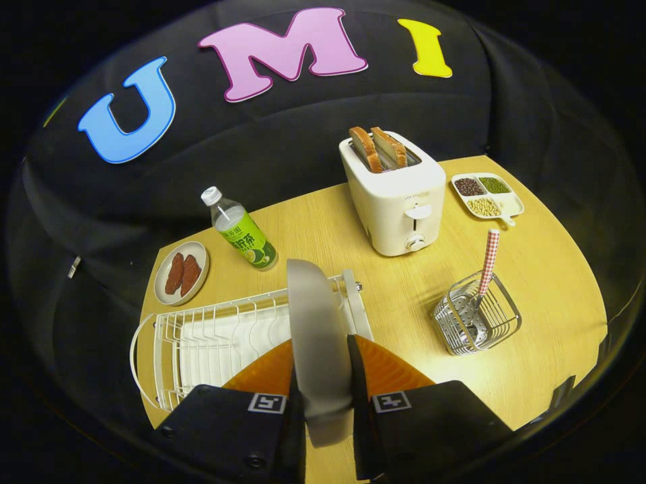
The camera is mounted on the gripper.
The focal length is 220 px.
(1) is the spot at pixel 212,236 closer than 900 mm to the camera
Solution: Yes
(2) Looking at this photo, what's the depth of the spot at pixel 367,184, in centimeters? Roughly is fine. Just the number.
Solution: 27
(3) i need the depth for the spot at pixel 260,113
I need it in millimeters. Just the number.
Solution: 406
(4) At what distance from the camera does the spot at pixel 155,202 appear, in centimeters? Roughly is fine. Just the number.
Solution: 49
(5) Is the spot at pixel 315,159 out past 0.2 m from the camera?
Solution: Yes
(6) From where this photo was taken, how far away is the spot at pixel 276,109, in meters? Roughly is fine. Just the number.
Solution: 0.41
